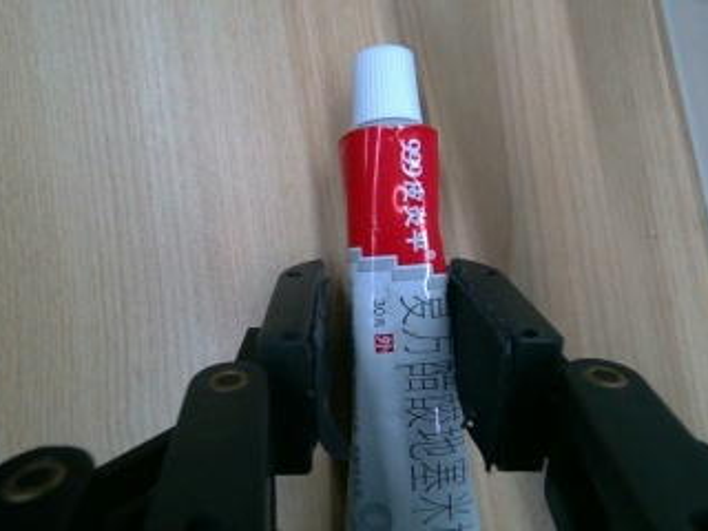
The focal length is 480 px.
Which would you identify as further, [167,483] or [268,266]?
[268,266]

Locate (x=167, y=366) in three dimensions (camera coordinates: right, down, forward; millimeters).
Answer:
(-43, 23, 110)

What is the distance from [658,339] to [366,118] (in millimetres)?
85

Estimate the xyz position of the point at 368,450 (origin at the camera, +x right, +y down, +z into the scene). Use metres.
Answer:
(0.002, 0.031, 0.081)

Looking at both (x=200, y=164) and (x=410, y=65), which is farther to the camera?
(x=200, y=164)

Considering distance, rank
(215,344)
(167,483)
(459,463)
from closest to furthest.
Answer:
(167,483) < (459,463) < (215,344)

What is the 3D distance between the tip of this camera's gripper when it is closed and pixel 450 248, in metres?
0.019

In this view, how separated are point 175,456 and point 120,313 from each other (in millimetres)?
69

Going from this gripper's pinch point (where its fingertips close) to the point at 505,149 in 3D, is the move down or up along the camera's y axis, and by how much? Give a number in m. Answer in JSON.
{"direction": "up", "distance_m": 0.034}

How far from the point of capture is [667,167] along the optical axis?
0.377 feet

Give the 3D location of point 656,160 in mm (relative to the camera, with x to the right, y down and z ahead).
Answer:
(72, -25, 115)

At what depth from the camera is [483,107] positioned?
0.116 metres

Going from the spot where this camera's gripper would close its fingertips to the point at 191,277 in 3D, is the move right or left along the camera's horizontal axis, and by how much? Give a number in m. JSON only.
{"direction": "left", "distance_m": 0.045}

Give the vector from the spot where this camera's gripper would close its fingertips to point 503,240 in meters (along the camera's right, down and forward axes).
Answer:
(0.028, -0.013, 0.001)

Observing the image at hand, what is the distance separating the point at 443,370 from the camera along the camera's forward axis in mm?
81

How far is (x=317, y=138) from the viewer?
0.115m

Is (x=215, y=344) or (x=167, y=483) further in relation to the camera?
(x=215, y=344)

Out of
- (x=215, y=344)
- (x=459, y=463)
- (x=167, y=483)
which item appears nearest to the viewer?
(x=167, y=483)

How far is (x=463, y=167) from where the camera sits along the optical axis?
0.115 meters

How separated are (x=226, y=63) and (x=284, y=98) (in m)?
0.017

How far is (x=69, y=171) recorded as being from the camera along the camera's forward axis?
11.4 centimetres

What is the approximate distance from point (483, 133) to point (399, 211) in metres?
0.048

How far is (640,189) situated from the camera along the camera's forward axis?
0.114 m

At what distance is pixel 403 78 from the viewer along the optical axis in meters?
0.085

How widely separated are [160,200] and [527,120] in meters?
0.090

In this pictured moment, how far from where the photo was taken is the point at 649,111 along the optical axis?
0.116 metres

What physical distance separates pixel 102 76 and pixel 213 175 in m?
0.037
